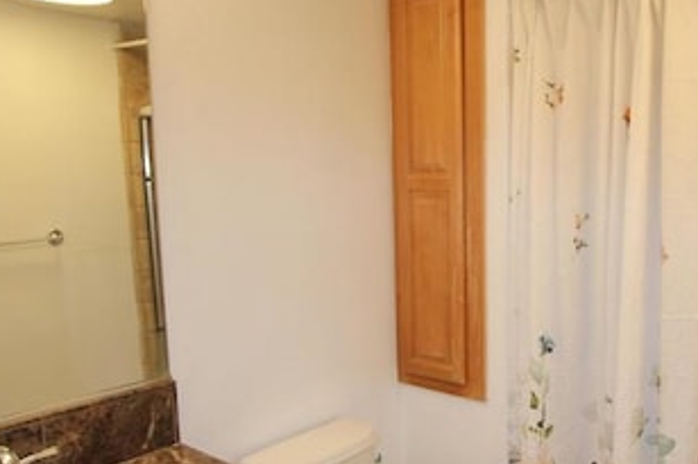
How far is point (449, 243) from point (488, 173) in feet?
0.86

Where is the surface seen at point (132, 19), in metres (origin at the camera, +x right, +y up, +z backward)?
(-0.48, 0.49, -1.70)

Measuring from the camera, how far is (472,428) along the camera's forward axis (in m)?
2.18

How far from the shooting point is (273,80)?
196cm

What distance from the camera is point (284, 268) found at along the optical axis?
2.02 m

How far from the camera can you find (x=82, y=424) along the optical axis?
63.0 inches

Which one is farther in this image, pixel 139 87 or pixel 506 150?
pixel 506 150

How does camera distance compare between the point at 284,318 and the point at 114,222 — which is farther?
the point at 284,318

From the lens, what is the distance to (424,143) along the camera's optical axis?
218 centimetres

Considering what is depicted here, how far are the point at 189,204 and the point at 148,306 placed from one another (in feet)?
0.90

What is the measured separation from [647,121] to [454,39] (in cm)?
68

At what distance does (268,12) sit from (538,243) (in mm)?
1008

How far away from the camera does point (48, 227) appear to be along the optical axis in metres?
1.63

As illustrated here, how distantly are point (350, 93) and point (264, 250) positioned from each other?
58 cm

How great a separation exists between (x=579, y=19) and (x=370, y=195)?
0.86 meters

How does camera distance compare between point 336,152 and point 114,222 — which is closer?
point 114,222

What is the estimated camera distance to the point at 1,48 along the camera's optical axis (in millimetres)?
1559

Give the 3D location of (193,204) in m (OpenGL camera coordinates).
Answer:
(-0.38, 0.07, -1.82)

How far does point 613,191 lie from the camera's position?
5.82 feet

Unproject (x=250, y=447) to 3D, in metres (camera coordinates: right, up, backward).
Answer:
(-0.26, -0.61, -1.94)

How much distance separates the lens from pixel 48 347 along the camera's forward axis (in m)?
1.61
